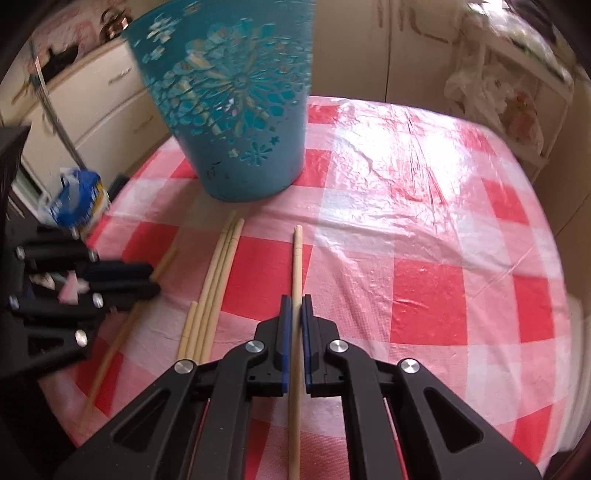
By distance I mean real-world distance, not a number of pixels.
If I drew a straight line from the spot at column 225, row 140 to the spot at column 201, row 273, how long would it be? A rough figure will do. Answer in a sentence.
It comes to 9 centimeters.
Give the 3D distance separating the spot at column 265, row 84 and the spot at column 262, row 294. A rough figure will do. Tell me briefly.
12 centimeters
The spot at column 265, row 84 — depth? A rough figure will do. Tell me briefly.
Maybe 10 centimeters.
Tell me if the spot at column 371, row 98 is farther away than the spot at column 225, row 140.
Yes
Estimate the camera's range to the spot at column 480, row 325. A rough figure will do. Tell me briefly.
Estimated at 11 centimeters.
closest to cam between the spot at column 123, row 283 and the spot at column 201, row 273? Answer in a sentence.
It's the spot at column 123, row 283.
